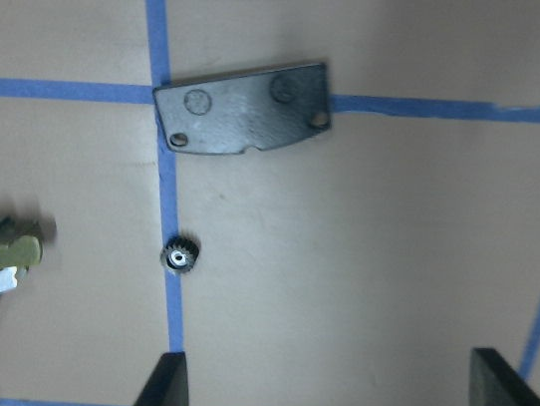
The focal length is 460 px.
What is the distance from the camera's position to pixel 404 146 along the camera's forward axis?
252 mm

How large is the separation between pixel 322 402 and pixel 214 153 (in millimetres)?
205

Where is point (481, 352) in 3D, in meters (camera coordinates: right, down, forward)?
(0.064, 0.045, 0.138)

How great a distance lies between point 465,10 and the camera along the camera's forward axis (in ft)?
0.723

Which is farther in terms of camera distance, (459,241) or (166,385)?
(459,241)

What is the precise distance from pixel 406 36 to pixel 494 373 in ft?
0.544

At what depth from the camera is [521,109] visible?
0.785 ft

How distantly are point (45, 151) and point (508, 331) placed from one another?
311mm

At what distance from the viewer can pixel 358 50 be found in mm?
232

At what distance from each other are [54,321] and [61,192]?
100mm

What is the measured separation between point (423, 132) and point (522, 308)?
0.142 meters

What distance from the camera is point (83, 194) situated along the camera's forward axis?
278 millimetres

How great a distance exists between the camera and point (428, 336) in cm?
30.8

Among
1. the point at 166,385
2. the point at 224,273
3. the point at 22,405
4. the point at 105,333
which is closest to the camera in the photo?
the point at 166,385

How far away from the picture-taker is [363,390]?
33.2 cm

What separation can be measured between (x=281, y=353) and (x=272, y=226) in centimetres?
10.0

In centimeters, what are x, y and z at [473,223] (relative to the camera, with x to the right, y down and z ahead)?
(12.1, 1.2, 27.0)

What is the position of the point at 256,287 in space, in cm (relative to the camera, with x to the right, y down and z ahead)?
(-0.9, 5.5, 30.0)

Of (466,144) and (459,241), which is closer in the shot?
(466,144)

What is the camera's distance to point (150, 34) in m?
0.236

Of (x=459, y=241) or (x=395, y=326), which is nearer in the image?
(x=459, y=241)

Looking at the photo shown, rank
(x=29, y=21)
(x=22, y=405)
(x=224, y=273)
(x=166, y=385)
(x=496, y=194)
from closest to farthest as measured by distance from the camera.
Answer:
1. (x=166, y=385)
2. (x=29, y=21)
3. (x=496, y=194)
4. (x=224, y=273)
5. (x=22, y=405)

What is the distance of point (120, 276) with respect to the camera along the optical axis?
30.2cm
